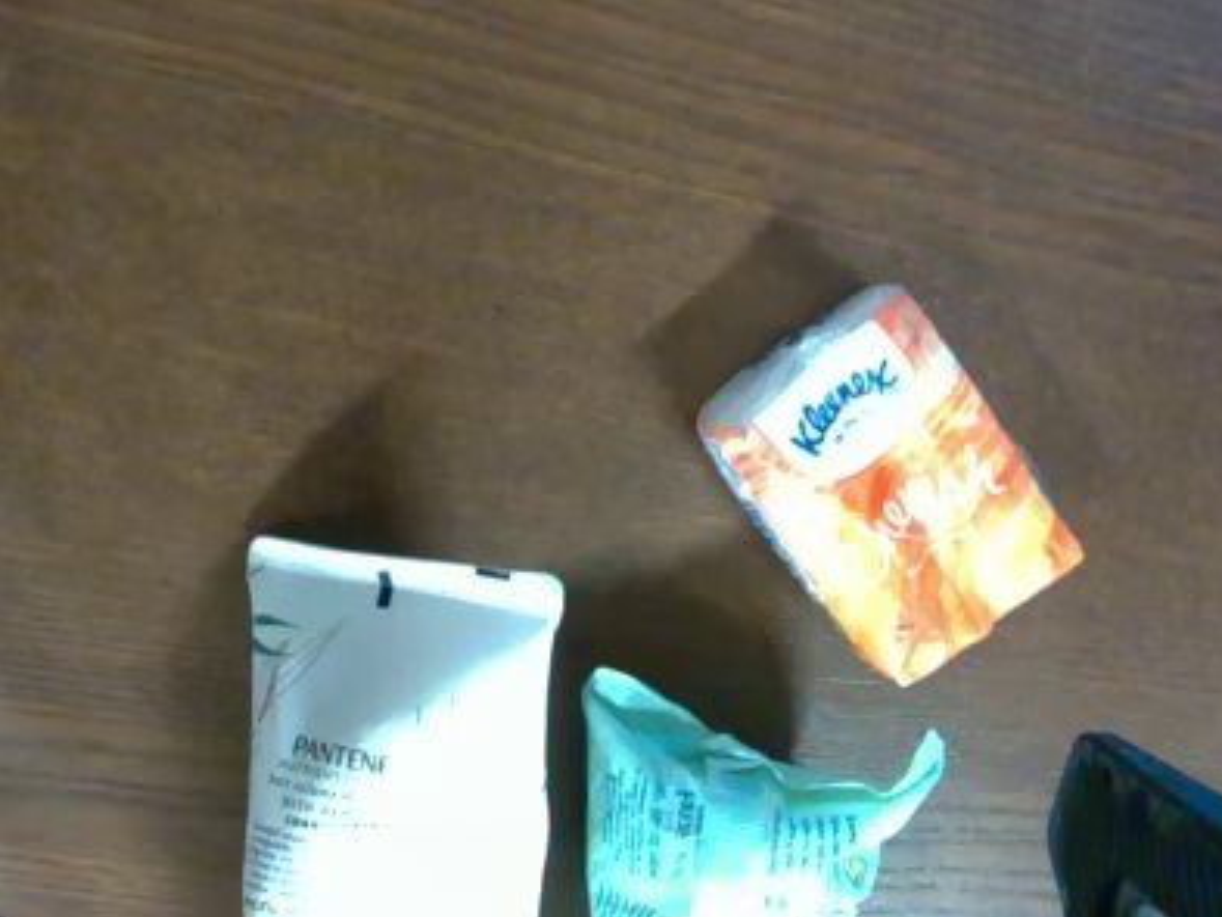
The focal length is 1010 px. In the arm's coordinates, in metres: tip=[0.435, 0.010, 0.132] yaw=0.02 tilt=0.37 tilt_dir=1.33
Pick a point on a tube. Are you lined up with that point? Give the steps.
Tube: pixel (399, 641)
Spot straight below the gripper: (433, 571)
Offset right in the picture: about -0.006 m
Offset up in the picture: about -0.014 m
Picture right, in the arm's axes = (cos(yaw), sin(yaw)) = (cos(0.02), sin(0.02)) = (1.000, 0.020)
Picture up, in the arm's axes = (-sin(yaw), cos(yaw)) = (-0.020, 1.000)
Move = offset right * picture right + offset up * picture up = -0.006 * (1.000, 0.020) + (-0.014) * (-0.020, 1.000) = (-0.006, -0.014) m
Goal = tip + move = (0.435, 0.010) + (-0.006, -0.014) = (0.429, -0.004) m
Length of the move = sqrt((-0.006)^2 + (-0.014)^2) = 0.015 m
Lined up (within 0.02 m)? 0.015 < 0.02, so yes
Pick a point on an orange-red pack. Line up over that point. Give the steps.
Orange-red pack: pixel (875, 467)
Spot straight below the gripper: (433, 571)
Offset right in the picture: about 0.095 m
Offset up in the picture: about 0.021 m
Picture right, in the arm's axes = (cos(yaw), sin(yaw)) = (cos(0.02), sin(0.02)) = (1.000, 0.020)
Picture up, in the arm's axes = (-sin(yaw), cos(yaw)) = (-0.020, 1.000)
Move = offset right * picture right + offset up * picture up = 0.095 * (1.000, 0.020) + 0.021 * (-0.020, 1.000) = (0.095, 0.023) m
Goal = tip + move = (0.435, 0.010) + (0.095, 0.023) = (0.530, 0.033) m
Length of the move = sqrt(0.095^2 + 0.023^2) = 0.098 m
Lined up already (within 0.02 m)? 0.098 >= 0.02, so no
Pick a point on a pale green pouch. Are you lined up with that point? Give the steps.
Pale green pouch: pixel (735, 840)
Spot straight below the gripper: (433, 571)
Offset right in the picture: about 0.061 m
Offset up in the picture: about -0.053 m
Picture right, in the arm's axes = (cos(yaw), sin(yaw)) = (cos(0.02), sin(0.02)) = (1.000, 0.020)
Picture up, in the arm's axes = (-sin(yaw), cos(yaw)) = (-0.020, 1.000)
Move = offset right * picture right + offset up * picture up = 0.061 * (1.000, 0.020) + (-0.053) * (-0.020, 1.000) = (0.062, -0.052) m
Goal = tip + move = (0.435, 0.010) + (0.062, -0.052) = (0.497, -0.042) m
Length of the move = sqrt(0.062^2 + (-0.052)^2) = 0.081 m
Lined up (within 0.02 m)? 0.081 >= 0.02, so no
